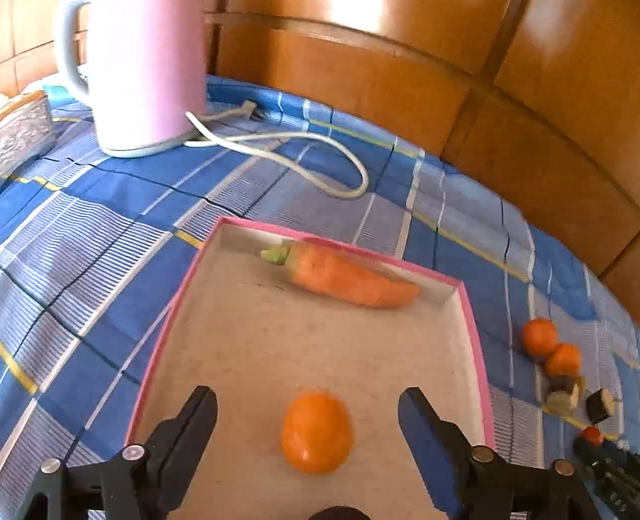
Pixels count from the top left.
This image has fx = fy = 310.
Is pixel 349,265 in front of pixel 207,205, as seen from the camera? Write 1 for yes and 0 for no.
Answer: 1
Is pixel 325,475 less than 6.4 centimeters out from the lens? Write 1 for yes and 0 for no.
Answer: 0
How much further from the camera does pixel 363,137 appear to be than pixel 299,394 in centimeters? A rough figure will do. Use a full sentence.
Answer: The depth gap between pixel 299,394 and the farther pixel 363,137 is 26 centimeters.
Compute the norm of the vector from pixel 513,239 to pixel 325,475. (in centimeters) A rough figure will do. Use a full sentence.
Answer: The Euclidean distance from pixel 513,239 to pixel 325,475 measures 34 centimeters.
